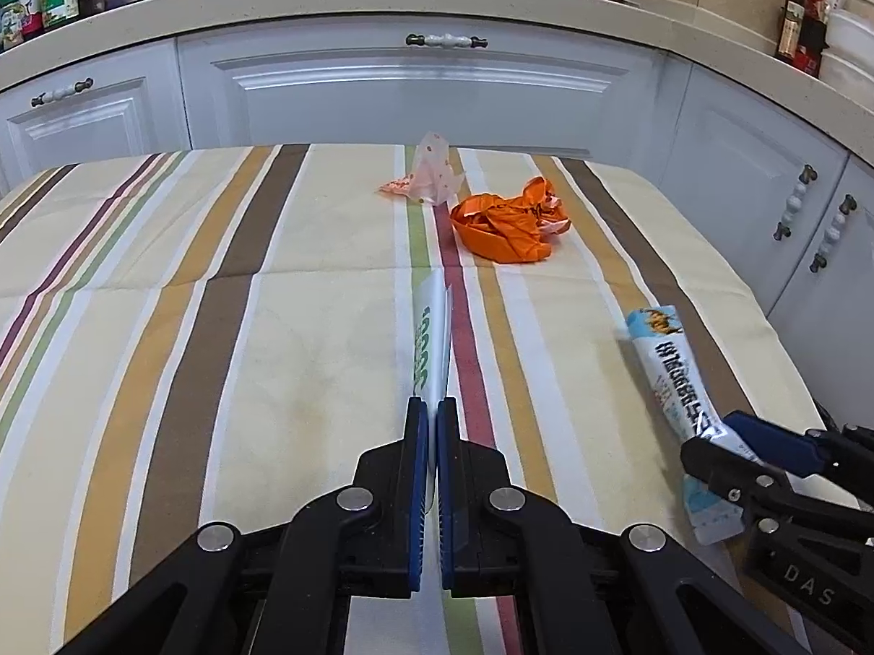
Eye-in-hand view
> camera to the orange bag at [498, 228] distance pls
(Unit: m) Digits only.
0.278
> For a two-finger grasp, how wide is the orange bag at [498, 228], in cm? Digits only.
4.3
